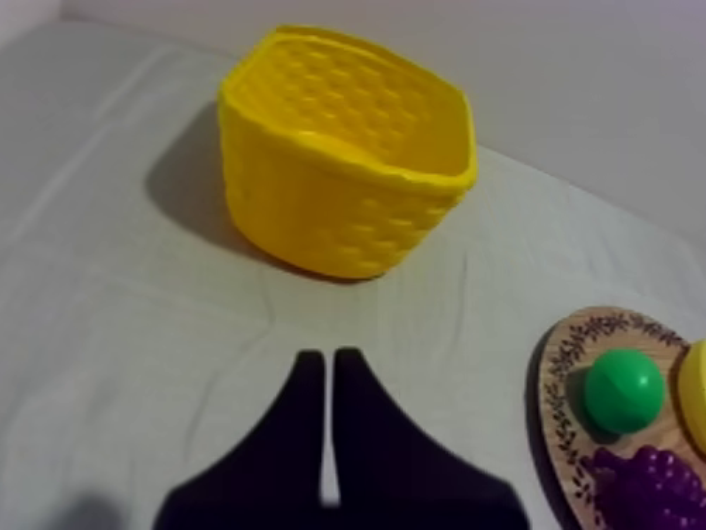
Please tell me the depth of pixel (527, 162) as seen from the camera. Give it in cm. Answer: About 71.4 centimeters.
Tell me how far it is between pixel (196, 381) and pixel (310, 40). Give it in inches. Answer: My estimate is 13.2 inches.
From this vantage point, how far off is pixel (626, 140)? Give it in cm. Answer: Around 67.0 centimeters.
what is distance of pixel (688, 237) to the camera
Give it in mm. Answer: Close to 748 millimeters.
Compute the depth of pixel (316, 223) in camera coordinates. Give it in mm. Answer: Looks like 377 millimeters.
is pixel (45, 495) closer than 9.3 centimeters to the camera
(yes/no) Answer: No
